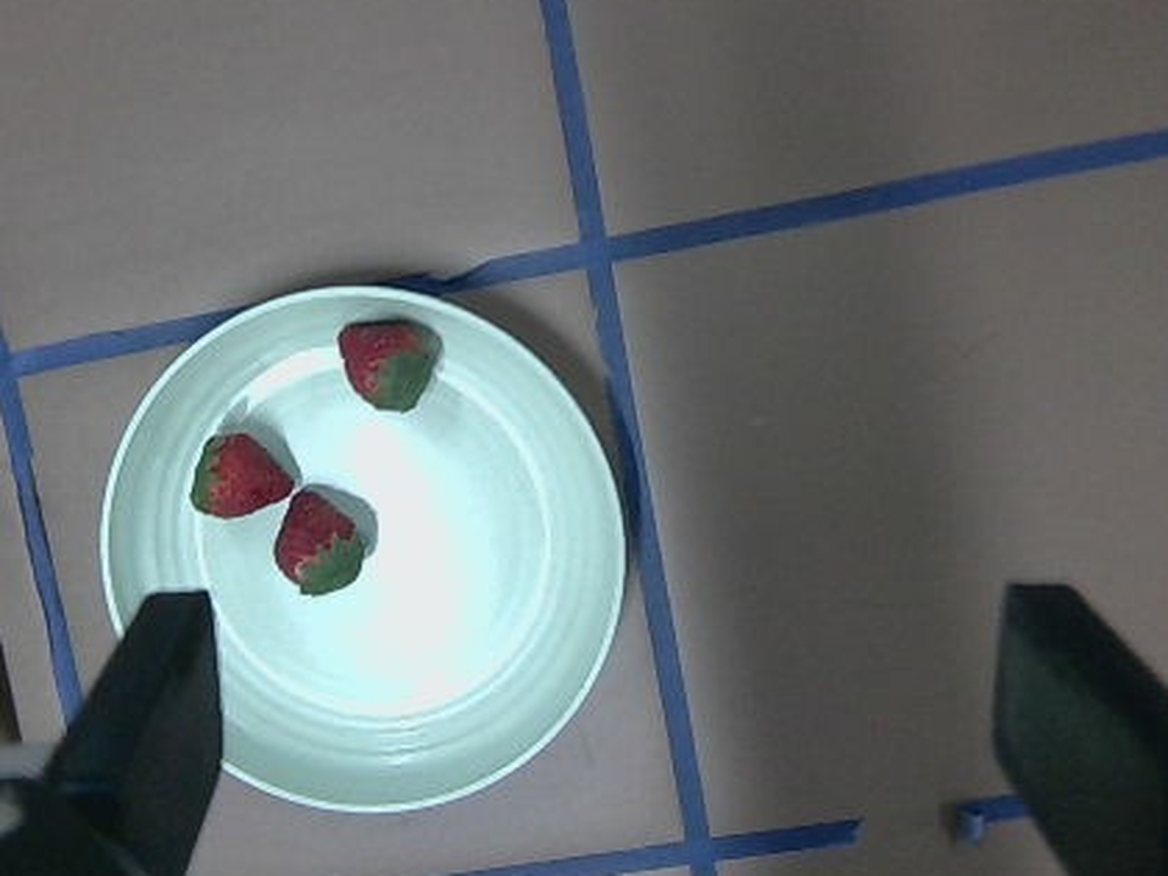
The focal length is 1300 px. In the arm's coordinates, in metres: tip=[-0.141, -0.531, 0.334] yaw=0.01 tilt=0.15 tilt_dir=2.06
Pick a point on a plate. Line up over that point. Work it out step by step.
Plate: pixel (399, 691)
Going straight down, the gripper lands at: (625, 344)
Error right in the image ≈ -0.088 m
Error up in the image ≈ -0.134 m
Image right, in the arm's axes = (cos(yaw), sin(yaw)) = (cos(0.01), sin(0.01)) = (1.000, 0.010)
Image up, in the arm's axes = (-sin(yaw), cos(yaw)) = (-0.010, 1.000)
Move = error right × image right + error up × image up = -0.088 × (1.000, 0.010) + (-0.134) × (-0.010, 1.000) = (-0.087, -0.135) m
Goal = tip + move = (-0.141, -0.531) + (-0.087, -0.135) = (-0.228, -0.666) m
Distance to move = √((-0.087)² + (-0.135)²) = 0.161 m
Already lined up (within 0.02 m)? 0.161 ≥ 0.02, so no
